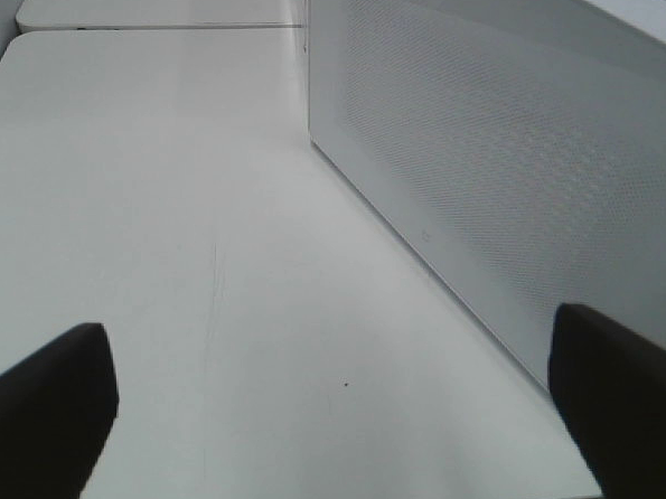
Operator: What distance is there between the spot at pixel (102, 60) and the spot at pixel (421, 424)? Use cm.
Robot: 52.6 cm
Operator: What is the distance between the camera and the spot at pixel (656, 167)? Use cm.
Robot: 24.1 cm
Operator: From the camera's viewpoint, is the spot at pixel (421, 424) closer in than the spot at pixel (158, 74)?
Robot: Yes
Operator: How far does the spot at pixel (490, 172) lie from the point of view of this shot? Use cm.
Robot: 33.4 cm
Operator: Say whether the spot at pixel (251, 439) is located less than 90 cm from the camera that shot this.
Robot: Yes
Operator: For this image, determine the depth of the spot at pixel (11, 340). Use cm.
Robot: 40.0 cm
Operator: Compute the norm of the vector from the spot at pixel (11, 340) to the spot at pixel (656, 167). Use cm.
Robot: 41.4 cm
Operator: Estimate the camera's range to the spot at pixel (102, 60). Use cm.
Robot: 62.5 cm
